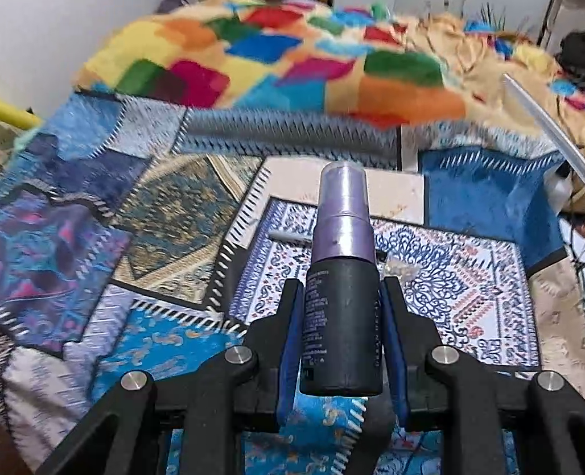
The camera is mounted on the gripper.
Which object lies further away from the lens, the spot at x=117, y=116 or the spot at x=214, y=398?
The spot at x=117, y=116 is the more distant one.

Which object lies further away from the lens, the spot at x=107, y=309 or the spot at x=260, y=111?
The spot at x=260, y=111 is the more distant one.

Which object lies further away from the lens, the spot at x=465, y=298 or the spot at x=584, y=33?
The spot at x=584, y=33 is the more distant one.

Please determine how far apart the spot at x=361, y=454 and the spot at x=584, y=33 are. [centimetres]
Just about 156.7 centimeters.

